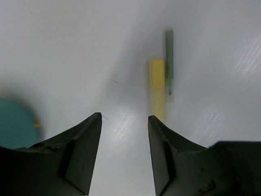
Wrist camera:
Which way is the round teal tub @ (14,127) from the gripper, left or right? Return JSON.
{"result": "left"}

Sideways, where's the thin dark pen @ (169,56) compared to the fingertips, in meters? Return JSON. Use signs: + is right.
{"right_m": 0.068}

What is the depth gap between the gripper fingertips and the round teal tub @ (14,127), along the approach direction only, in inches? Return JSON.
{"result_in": 1.5}

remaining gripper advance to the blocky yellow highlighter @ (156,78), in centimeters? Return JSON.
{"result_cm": 10.3}

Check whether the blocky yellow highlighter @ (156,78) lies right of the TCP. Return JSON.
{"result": true}

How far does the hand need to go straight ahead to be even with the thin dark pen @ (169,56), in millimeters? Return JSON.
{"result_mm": 133}

